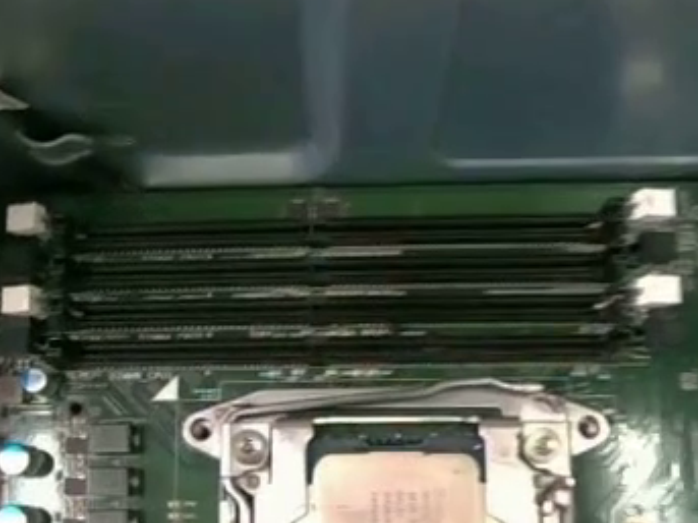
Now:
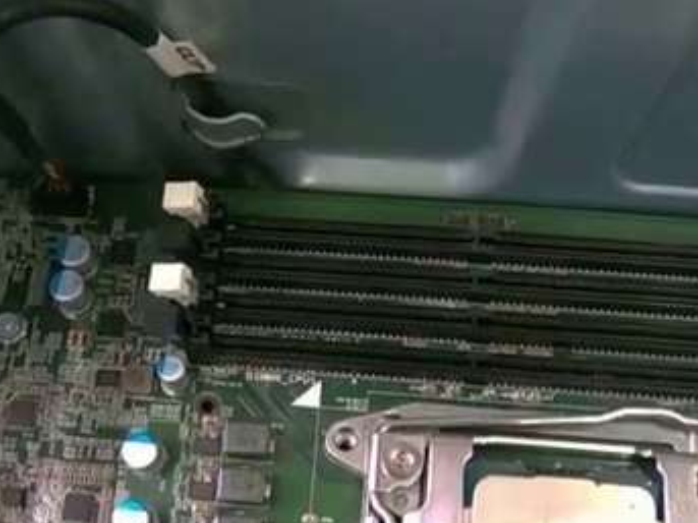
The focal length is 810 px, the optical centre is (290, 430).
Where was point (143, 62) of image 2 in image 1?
out of view
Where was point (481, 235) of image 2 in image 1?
[315, 222]
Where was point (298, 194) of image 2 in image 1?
[146, 194]
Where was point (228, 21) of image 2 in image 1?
[25, 64]
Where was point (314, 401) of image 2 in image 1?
[172, 395]
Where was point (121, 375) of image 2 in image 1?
out of view
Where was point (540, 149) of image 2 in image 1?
[356, 140]
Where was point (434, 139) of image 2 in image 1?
[258, 137]
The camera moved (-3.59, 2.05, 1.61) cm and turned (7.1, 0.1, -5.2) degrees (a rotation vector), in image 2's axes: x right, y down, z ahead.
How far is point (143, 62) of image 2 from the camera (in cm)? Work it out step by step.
In image 1: out of view, so can't triangulate
Depth ≈ 16.4 cm
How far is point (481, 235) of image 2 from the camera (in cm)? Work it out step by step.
In image 1: (315, 222)
Lens distortion: small
Corrected for the turn = (315, 222) rotated by (-7.1, -0.1, 5.2) degrees = (327, 329)
Shift in x = 327 − 481 = -154 px
Pixels from centre = 327 − 290 = 37 px
Depth = (focal length × move right − pixels from centre × move ahead) / shift = (810 × (-3.59) − 37 × 1.61) / (-154) = (-2907.9 − 59.57) / (-154) = -2967.47 / (-154) = 19.3 cm
